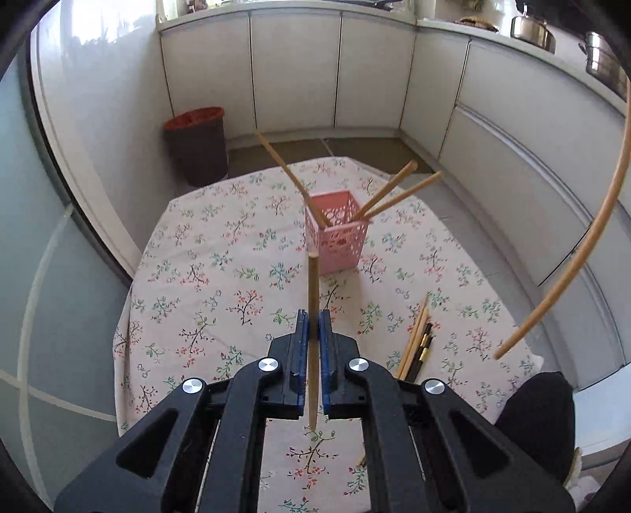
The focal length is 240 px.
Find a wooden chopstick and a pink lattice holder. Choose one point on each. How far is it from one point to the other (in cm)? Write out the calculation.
Wooden chopstick: at (323, 221), depth: about 28.0 cm
Pink lattice holder: at (338, 244), depth: about 29.7 cm
Gap across the image: about 3.2 cm
Depth gap = 29.7 - 28.0 = 1.7 cm
Total distance = sqrt(gap across the image^2 + depth gap^2) = sqrt(3.2^2 + 1.7^2) = 3.6 cm
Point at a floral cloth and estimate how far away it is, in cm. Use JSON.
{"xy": [220, 282], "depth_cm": 34.0}
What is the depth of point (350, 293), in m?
0.33
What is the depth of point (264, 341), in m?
0.29
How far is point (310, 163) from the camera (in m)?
0.52
